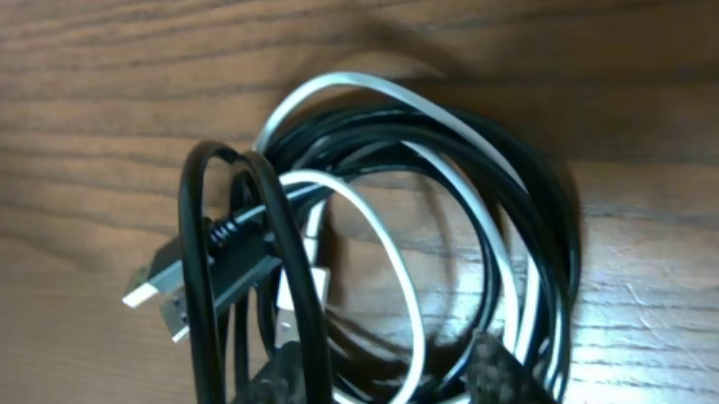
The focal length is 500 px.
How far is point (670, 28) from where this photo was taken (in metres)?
0.11

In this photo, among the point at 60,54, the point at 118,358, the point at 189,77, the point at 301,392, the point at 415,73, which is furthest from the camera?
the point at 118,358

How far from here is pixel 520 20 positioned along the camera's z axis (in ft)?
0.40

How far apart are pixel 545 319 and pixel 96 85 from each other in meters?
0.17

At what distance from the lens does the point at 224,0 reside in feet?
0.51

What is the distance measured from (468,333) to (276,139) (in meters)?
0.08

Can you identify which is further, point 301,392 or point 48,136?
point 48,136

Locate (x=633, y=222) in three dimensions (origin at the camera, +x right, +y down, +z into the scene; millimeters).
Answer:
(68, 5, 120)

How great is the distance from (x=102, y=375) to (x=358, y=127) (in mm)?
171

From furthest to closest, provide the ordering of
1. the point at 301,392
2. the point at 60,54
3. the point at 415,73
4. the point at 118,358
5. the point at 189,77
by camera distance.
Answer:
the point at 118,358, the point at 60,54, the point at 189,77, the point at 415,73, the point at 301,392

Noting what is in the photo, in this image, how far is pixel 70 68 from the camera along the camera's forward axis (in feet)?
0.62

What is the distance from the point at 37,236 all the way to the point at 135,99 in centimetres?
8.7

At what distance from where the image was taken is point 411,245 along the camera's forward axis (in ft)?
0.48

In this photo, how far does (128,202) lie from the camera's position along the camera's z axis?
19.1cm

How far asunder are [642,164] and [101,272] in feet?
0.65

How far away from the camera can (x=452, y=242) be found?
0.462ft

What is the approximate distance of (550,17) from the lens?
119 millimetres

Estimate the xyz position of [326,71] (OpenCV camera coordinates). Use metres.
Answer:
(-0.009, -0.038, 0.146)

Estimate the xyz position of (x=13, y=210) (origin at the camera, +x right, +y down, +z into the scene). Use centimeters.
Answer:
(-15.1, 0.4, 22.2)

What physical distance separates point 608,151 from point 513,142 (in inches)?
0.90

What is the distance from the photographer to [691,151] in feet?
0.37

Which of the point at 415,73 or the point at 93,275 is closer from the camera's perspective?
the point at 415,73

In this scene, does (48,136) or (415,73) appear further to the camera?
(48,136)
